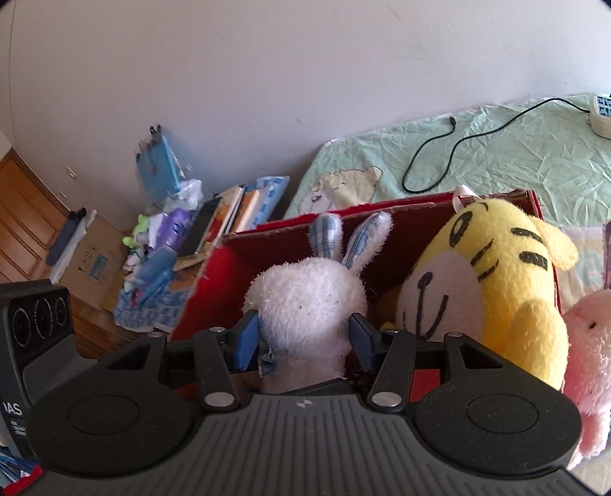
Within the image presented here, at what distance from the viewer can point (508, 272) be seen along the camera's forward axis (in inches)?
3.69

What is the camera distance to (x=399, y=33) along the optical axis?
1.208ft

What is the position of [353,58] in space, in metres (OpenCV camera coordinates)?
(0.087, -0.351, 0.439)

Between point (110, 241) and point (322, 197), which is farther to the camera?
point (110, 241)

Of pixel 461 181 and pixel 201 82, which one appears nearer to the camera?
pixel 461 181

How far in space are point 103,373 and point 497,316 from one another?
134mm

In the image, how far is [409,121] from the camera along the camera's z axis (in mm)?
502

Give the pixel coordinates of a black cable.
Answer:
(456, 145)

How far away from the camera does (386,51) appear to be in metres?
0.405

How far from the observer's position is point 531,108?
1.078 feet

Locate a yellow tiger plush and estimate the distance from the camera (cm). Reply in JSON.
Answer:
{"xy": [493, 282], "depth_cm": 9.8}

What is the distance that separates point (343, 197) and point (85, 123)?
3.568 feet

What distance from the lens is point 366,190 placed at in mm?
433

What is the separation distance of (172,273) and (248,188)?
279 millimetres

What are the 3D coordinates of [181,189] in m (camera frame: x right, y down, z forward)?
(-0.366, -0.170, 0.767)

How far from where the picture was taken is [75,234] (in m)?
0.910

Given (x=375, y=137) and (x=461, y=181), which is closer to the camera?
(x=461, y=181)

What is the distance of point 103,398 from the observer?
0.046m

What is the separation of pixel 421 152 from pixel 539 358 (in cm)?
41.6
